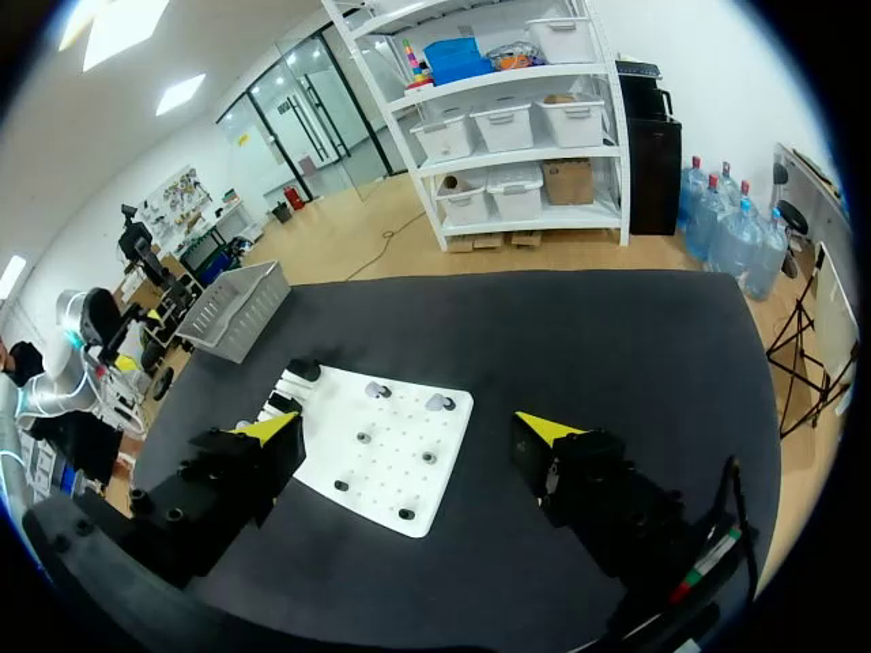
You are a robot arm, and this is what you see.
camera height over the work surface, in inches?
10.7 inches
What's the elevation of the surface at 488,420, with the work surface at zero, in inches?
0.0 inches
